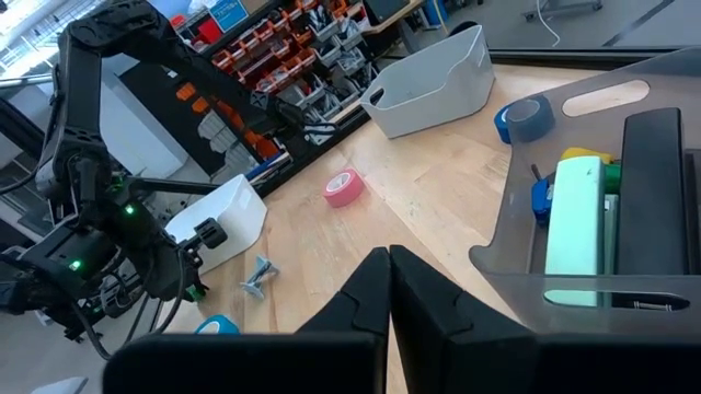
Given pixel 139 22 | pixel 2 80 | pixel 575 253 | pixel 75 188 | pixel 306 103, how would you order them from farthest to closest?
pixel 2 80 > pixel 306 103 > pixel 139 22 > pixel 75 188 > pixel 575 253

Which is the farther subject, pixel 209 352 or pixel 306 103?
pixel 306 103

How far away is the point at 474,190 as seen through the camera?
0.386 metres

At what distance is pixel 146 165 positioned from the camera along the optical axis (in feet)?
14.322

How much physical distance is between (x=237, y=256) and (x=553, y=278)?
20.74 inches

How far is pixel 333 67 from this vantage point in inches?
91.67

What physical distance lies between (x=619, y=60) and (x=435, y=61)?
0.275 m

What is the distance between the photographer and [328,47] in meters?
2.277

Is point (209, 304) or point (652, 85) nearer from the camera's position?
point (652, 85)

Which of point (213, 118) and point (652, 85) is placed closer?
point (652, 85)

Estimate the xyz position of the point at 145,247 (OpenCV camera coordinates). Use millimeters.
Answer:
(-264, 61, 451)

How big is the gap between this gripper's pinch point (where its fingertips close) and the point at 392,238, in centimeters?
30.1

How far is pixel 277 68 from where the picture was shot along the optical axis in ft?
7.588

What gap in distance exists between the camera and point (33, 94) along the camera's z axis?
12.843ft

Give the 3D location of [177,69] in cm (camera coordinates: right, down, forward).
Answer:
(-28.0, -21.1, 56.7)

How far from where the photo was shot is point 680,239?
0.184 metres

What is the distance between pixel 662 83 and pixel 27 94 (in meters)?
5.387

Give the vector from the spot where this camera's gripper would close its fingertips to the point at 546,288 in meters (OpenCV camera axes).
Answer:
(0.090, 0.027, 0.072)

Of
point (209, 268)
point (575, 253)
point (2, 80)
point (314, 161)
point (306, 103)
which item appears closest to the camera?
point (575, 253)

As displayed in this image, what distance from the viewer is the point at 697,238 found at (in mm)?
187

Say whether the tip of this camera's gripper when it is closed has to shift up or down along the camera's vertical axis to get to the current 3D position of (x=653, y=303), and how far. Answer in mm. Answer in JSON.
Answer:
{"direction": "down", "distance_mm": 33}

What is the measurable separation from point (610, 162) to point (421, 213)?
18.5cm

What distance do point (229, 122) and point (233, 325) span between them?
250.2 cm

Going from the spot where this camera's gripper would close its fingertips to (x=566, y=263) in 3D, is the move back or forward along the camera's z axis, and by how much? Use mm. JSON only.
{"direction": "forward", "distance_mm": 105}

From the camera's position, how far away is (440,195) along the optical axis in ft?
1.357

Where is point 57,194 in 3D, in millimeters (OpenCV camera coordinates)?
(-326, -7, 388)

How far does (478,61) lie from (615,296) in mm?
401
